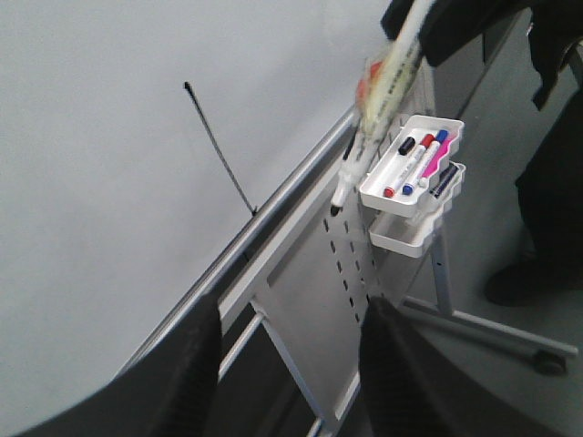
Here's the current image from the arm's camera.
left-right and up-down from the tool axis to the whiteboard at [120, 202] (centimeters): left by 12.1, then down by 4.5
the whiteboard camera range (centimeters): 32.8
